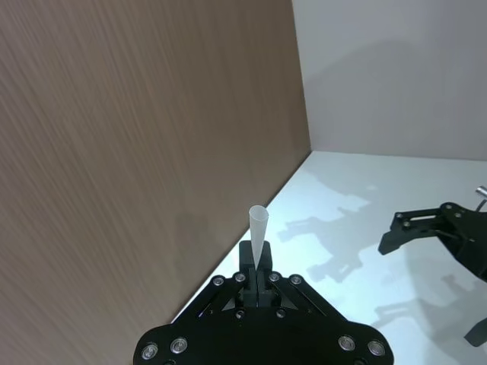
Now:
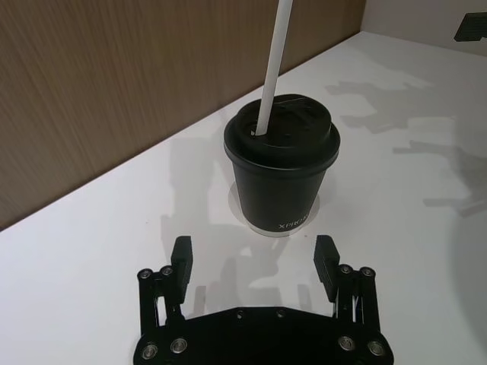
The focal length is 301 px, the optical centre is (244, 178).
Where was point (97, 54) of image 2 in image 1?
[105, 293]
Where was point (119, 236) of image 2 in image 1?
out of view
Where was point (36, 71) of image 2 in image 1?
[62, 331]
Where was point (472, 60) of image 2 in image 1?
[402, 165]
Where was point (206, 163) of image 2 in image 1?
hidden
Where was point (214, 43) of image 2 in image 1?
[191, 235]
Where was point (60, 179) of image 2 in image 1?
out of view
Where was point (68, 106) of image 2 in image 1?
[87, 342]
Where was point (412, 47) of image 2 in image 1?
[353, 163]
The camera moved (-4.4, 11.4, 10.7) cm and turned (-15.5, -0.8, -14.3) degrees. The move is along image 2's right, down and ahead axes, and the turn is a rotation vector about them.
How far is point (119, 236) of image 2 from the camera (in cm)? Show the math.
Match in image 1: out of view, so can't triangulate
Depth by eye ≈ 28.2 cm
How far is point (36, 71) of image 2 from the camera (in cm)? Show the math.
Match in image 1: (62, 331)
Lens distortion: small
Corrected for the turn = (62, 331) rotated by (15.5, 0.8, 14.3) degrees = (61, 195)
Shift in y = 195 - 71 = 124 px
Pixels from centre = 195 - 178 = 17 px
Depth = (focal length × move down - pixels from centre × move ahead) / shift = (301 × 11.4 - 17 × 10.7) / 124 = (3431.4 - 181.9) / 124 = 3249.5 / 124 = 26.2 cm
